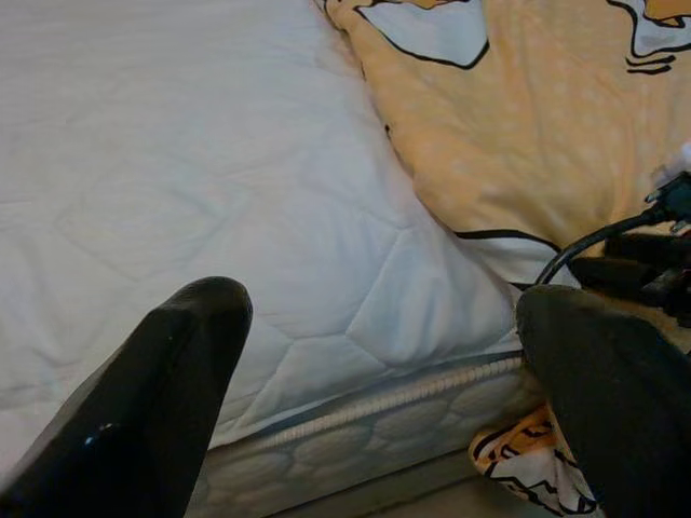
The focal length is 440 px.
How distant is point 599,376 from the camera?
7.2 centimetres

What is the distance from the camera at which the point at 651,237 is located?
25.5 centimetres

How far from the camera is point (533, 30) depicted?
408 mm

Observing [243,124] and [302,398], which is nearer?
[302,398]

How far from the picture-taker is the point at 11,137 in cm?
37.7

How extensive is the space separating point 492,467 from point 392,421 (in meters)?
0.144

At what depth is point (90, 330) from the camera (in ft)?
0.917

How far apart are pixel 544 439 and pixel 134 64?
53.8 centimetres

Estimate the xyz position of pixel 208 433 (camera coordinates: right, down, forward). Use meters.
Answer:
(-0.027, 0.033, 0.085)

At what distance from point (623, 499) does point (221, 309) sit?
74mm

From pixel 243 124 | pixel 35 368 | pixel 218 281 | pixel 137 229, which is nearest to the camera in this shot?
pixel 218 281

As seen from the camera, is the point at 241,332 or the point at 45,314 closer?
the point at 241,332

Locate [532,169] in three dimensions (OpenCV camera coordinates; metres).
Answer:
(0.128, -0.065, 0.308)

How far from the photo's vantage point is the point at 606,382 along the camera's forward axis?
7.0 centimetres

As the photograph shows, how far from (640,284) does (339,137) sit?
23.5cm

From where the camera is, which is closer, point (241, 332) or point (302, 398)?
point (241, 332)

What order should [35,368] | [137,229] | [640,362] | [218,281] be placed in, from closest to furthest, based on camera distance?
[640,362], [218,281], [35,368], [137,229]

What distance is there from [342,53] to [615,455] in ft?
1.402

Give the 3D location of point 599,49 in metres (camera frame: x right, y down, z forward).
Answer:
(0.222, -0.190, 0.388)

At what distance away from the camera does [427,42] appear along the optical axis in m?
0.388

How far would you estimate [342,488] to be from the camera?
1.555 feet

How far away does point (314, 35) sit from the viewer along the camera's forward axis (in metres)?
0.448

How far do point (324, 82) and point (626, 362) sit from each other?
1.263 feet
